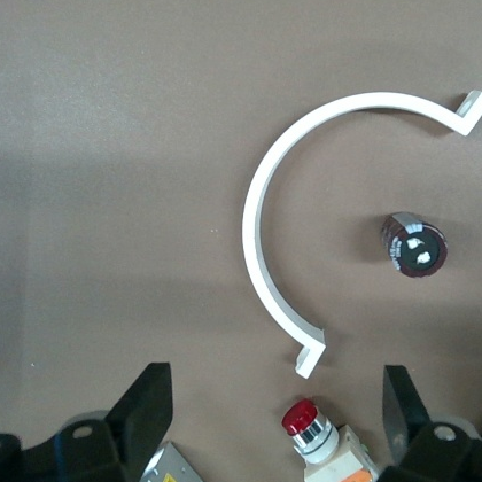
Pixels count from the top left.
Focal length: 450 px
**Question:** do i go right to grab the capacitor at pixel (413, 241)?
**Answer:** yes

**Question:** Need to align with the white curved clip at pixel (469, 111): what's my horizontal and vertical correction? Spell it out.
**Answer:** four inches to the right; five inches up

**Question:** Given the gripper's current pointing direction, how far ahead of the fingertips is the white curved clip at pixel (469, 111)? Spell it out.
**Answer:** three inches

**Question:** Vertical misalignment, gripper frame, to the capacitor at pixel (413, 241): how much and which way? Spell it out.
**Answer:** two inches up

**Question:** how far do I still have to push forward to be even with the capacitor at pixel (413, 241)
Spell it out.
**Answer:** three inches

